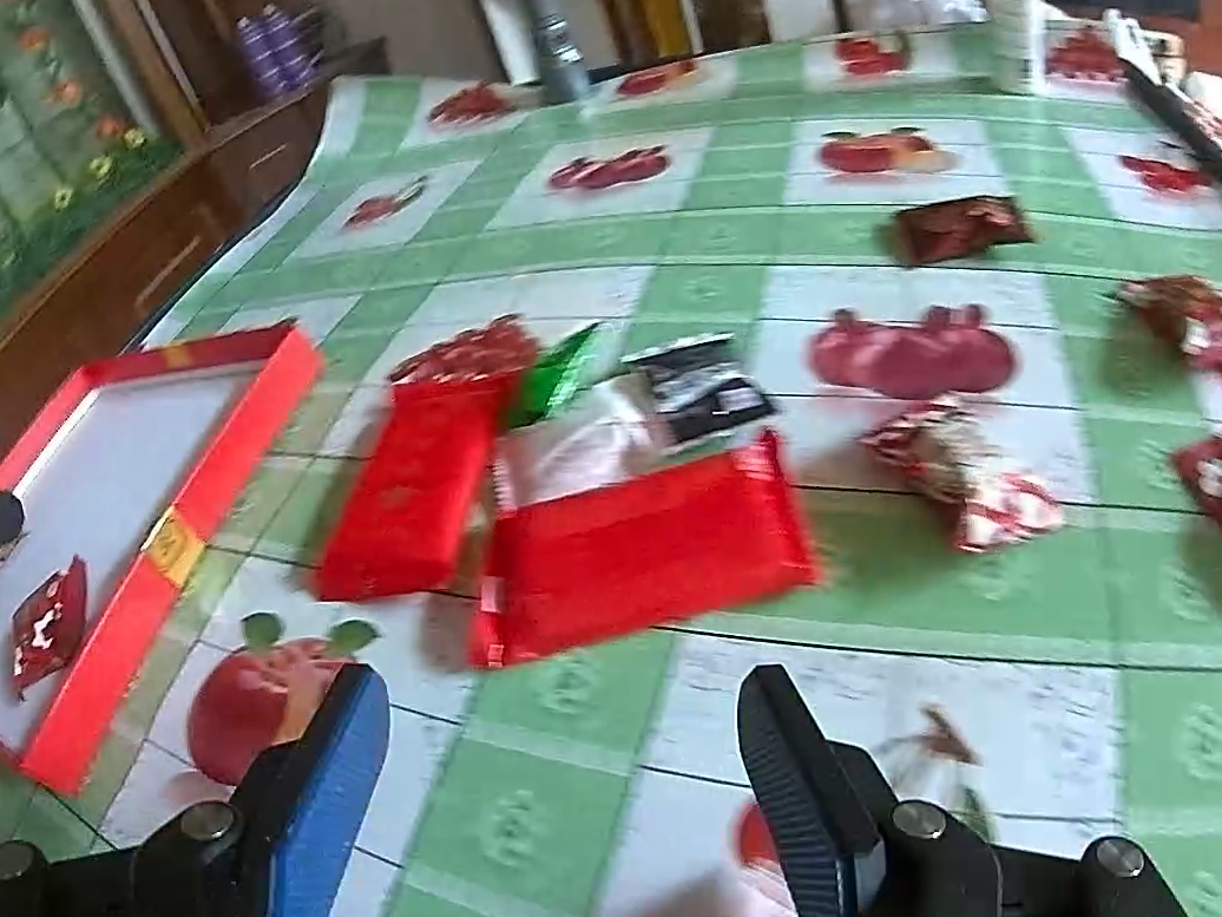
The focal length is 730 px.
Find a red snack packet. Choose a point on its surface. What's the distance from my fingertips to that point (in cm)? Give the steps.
Where the fingertips would meet: pixel (567, 689), depth ≈ 12.9 cm
Red snack packet: pixel (711, 534), depth ≈ 21.9 cm
Ahead = object depth - fingertip depth = 21.9 - 12.9 = 9.0 cm
Right of the fingertips ≈ 4.5 cm
Down from the fingertips ≈ -2.3 cm
Distance = √(ahead² + right² + down²) = √(9.0² + 4.5² + (-2.3)²) = 10.3 cm
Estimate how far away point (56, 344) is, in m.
1.02
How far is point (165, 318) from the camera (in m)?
0.54
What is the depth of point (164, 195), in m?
1.21
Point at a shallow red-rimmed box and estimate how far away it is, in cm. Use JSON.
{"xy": [201, 406], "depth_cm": 39.5}
